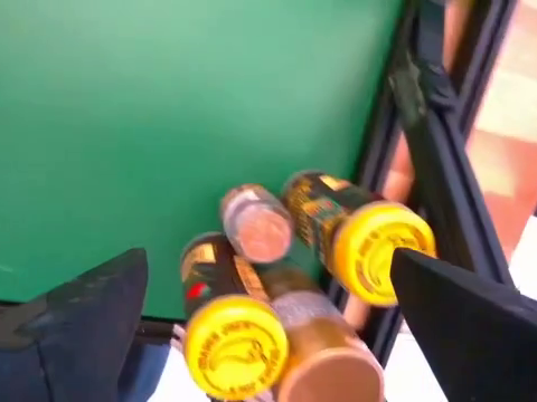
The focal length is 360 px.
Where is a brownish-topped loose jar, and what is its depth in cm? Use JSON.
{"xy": [254, 223], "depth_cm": 21.7}
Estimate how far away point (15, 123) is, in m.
0.236
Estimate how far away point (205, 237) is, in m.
0.268
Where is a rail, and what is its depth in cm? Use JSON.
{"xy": [432, 145], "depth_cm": 20.1}
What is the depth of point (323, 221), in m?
0.206
